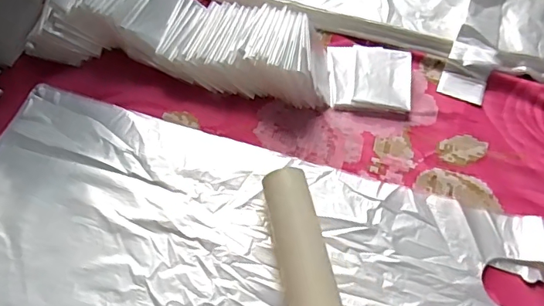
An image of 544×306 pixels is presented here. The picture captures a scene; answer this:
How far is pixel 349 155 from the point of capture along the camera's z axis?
475mm

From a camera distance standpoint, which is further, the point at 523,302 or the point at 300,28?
the point at 300,28

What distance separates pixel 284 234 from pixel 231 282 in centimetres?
5.8

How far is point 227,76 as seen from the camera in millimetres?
491

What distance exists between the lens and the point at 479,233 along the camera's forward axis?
423 mm

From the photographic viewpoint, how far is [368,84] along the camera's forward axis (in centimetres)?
50.5

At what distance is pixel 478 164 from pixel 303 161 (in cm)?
17.4

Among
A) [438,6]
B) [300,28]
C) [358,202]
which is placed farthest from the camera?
[438,6]

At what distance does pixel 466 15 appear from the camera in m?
0.552

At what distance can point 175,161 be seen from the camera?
459mm

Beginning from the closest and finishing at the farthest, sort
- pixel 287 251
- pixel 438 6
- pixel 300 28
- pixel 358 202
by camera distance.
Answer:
pixel 287 251, pixel 358 202, pixel 300 28, pixel 438 6

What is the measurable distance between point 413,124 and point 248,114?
17.1 centimetres

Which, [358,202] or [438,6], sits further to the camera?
[438,6]

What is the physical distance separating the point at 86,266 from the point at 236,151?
0.168m

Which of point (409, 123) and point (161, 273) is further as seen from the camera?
point (409, 123)

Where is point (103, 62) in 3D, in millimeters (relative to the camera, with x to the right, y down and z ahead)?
(-191, -102, 535)

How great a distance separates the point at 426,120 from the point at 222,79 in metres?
0.217

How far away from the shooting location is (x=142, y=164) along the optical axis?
456mm

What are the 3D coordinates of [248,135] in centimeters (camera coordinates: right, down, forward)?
(-2.4, -1.8, 48.4)

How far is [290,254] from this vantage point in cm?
38.7

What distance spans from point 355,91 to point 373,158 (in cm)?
7.8

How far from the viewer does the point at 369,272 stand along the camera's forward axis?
40.5 centimetres

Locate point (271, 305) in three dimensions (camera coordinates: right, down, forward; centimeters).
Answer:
(0.0, 12.2, 39.0)
